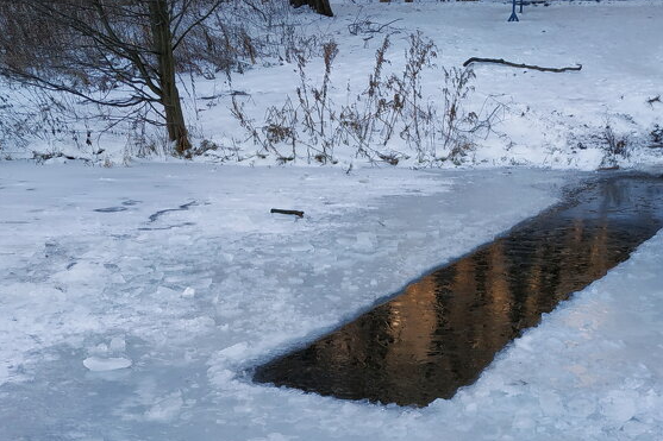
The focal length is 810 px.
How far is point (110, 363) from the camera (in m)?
3.596
